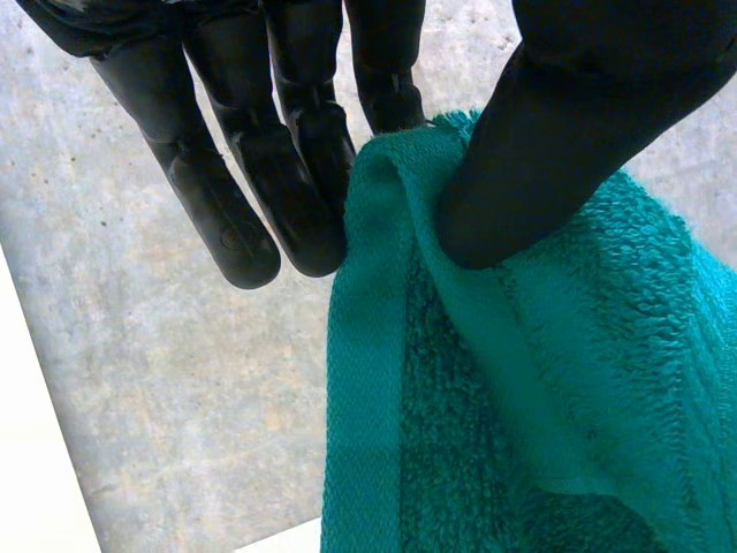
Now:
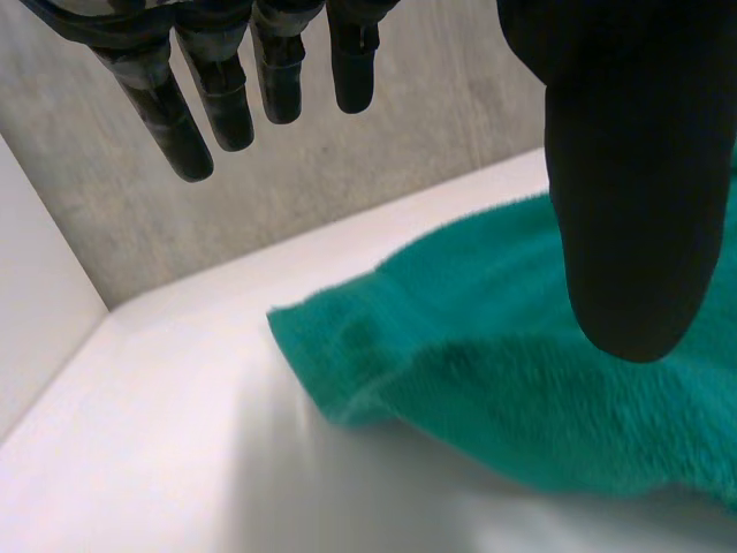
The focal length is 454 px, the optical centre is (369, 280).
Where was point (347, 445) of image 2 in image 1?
out of view
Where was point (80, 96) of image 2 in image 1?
[135, 383]
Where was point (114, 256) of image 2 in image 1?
[137, 537]
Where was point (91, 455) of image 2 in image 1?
out of view
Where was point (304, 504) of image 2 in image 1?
out of view
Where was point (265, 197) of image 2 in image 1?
[296, 474]
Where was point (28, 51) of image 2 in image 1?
[100, 348]
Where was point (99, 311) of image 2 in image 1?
out of view
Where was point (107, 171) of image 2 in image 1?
[147, 450]
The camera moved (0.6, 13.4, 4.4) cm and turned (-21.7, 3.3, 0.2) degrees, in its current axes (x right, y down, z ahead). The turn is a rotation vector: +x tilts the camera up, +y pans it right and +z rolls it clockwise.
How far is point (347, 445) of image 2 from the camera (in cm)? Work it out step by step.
In image 1: out of view, so can't triangulate
Estimated depth: about 23.4 cm
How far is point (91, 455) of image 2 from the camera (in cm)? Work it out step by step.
In image 1: out of view, so can't triangulate
Estimated depth: about 30.0 cm
